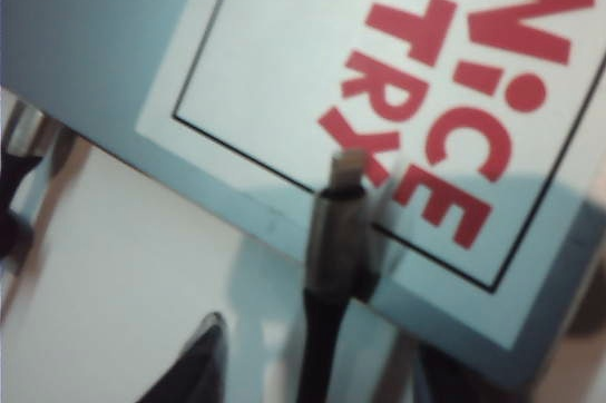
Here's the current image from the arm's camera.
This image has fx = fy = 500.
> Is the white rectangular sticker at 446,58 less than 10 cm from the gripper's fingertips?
yes
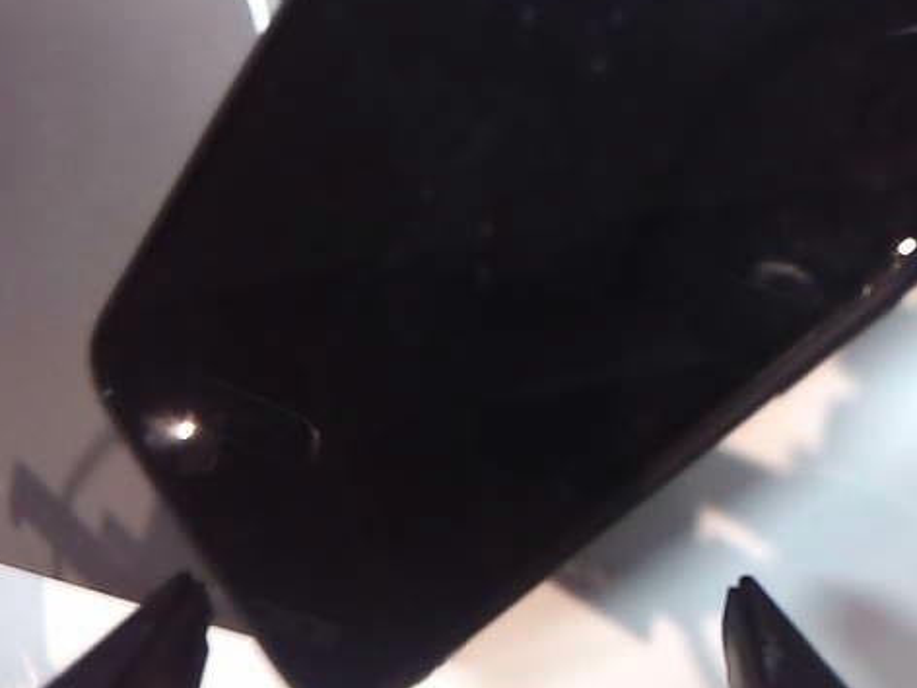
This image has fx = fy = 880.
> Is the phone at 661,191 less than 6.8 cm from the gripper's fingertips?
yes
